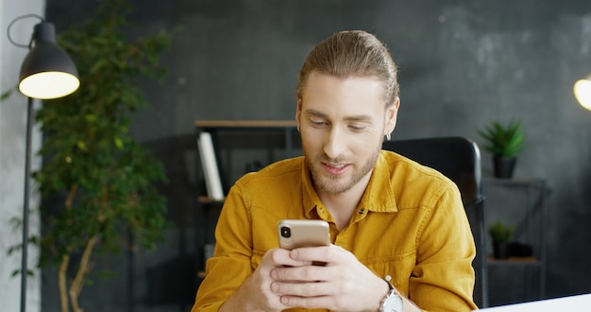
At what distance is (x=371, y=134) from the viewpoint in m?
1.30

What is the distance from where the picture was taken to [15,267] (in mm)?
3207

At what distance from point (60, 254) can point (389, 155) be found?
2.12 m

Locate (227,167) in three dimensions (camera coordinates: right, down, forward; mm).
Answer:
(-402, 69, 3713)

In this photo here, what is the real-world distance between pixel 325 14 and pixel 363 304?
285cm

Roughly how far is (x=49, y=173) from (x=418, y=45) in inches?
85.6

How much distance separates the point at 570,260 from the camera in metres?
3.76

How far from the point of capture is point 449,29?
3750mm

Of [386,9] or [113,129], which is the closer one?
[113,129]

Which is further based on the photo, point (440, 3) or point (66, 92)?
point (440, 3)

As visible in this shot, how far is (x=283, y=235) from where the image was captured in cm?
107

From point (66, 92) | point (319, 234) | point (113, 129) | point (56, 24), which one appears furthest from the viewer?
point (56, 24)

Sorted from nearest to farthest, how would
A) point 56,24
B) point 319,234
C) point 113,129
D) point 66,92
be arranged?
point 319,234
point 66,92
point 113,129
point 56,24

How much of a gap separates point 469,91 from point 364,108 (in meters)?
2.65

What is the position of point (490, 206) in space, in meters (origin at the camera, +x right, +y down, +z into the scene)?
(1.16, 0.30, 3.77)

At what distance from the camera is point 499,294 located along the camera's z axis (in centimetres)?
375

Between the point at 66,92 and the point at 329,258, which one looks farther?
the point at 66,92

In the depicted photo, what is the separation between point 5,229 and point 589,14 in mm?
3440

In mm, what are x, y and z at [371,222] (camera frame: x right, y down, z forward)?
(167, 147, 1392)

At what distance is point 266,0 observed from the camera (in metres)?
3.74

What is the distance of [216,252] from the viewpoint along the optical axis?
141 centimetres

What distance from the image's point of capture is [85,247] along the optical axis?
349 centimetres

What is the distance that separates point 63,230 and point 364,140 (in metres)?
2.20
